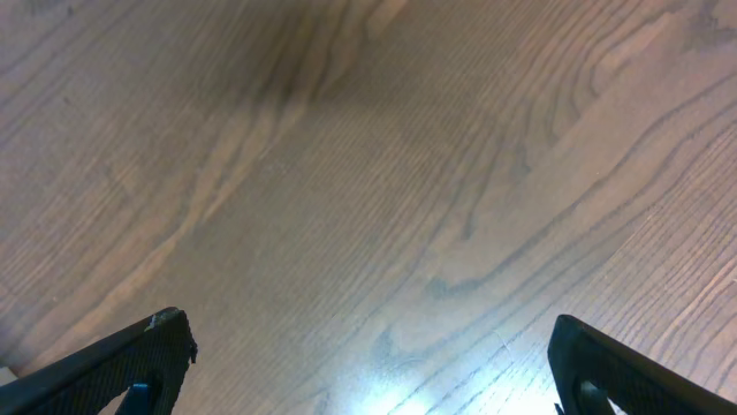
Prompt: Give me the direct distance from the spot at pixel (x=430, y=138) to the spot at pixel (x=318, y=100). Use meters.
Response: Looks like 0.105 meters.

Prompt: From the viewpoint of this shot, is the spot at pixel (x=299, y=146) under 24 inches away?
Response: yes

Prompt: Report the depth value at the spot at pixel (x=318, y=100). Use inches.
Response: I'd estimate 13.1 inches.

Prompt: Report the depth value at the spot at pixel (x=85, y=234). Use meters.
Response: Its depth is about 0.341 meters.

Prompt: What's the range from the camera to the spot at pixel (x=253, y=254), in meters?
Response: Around 0.331 meters.

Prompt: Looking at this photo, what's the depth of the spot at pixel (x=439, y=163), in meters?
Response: The spot at pixel (x=439, y=163) sits about 0.324 meters away.

